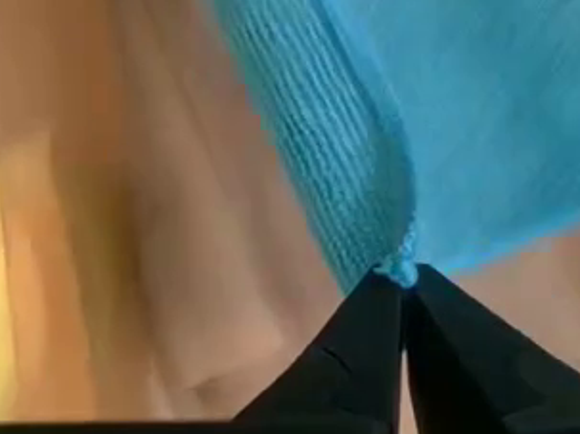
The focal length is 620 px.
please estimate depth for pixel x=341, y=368 0.069 metres.
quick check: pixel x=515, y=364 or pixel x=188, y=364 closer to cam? Pixel x=515, y=364.
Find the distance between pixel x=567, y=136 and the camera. 0.174 metres.
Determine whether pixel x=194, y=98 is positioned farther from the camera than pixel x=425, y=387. Yes.
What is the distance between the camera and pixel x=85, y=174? 0.198 metres.
